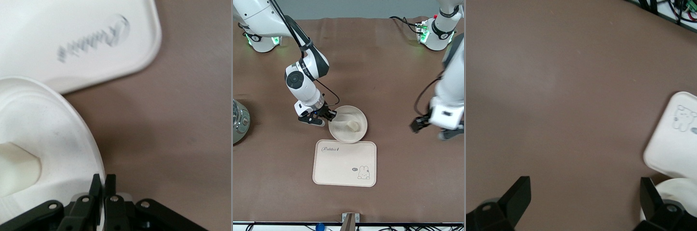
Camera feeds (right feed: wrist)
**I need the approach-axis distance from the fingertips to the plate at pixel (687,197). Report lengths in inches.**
12.6 inches

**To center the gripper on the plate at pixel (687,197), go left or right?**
right

